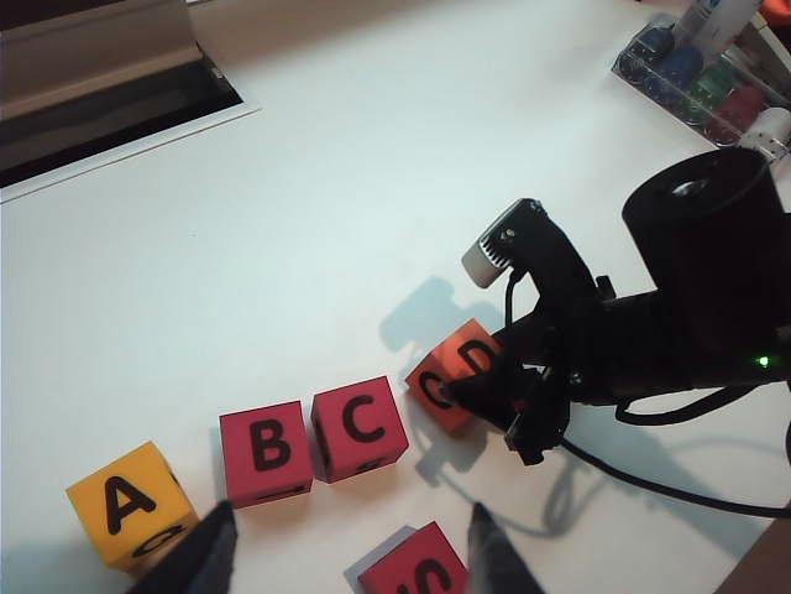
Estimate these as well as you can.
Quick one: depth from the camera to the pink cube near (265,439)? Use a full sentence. From the lens, the pink cube near (265,439) is about 0.349 metres away.
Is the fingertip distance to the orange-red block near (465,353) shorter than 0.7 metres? yes
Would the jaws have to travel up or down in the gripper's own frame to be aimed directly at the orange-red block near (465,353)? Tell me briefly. It's down in the gripper's frame.
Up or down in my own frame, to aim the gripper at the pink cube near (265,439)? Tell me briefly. Go down.
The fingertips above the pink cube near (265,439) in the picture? No.
